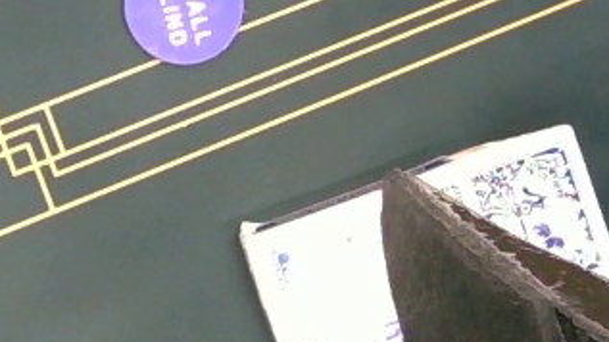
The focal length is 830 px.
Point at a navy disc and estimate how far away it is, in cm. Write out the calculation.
Location: (181, 2)
Endpoints: (123, 5), (243, 5)
Span in the image = 243 - 123 = 120 px
Real span ≈ 4.7 cm
Distance = focal length · real span / span in the image = 830 · 4.7 / 120 = 32.5 cm
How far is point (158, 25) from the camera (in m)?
0.33
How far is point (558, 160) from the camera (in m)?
0.32
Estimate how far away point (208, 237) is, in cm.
32.5
